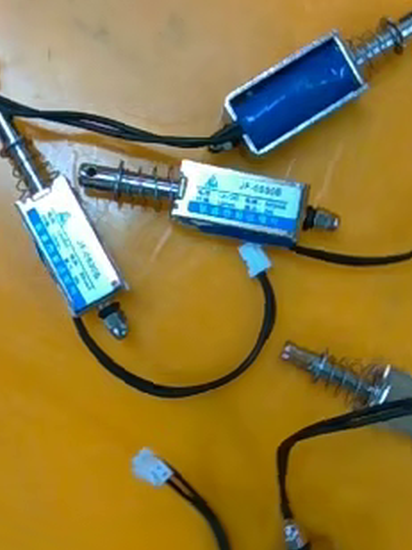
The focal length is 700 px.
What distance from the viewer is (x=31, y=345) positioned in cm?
17.7

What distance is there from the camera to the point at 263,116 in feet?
0.547

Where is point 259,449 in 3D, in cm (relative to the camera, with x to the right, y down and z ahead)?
(1.4, 4.5, 17.9)

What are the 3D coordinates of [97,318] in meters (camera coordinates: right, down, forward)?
(-0.028, 0.011, 0.177)

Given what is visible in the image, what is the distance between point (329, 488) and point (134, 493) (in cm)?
5.0

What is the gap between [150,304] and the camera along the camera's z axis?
0.584 feet

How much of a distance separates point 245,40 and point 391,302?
2.87 inches

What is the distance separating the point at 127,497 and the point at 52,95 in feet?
0.339

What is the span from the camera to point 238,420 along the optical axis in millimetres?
178

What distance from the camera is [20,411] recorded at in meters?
0.177

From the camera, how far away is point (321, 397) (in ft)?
0.587

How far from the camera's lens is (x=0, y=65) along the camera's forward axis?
176 mm

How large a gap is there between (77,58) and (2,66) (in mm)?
19

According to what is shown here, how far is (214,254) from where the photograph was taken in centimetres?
17.9

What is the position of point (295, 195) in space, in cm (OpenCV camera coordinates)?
(2.0, -1.7, 16.5)

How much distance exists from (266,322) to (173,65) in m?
0.066

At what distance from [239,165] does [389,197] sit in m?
0.037

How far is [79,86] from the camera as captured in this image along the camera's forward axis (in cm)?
17.7
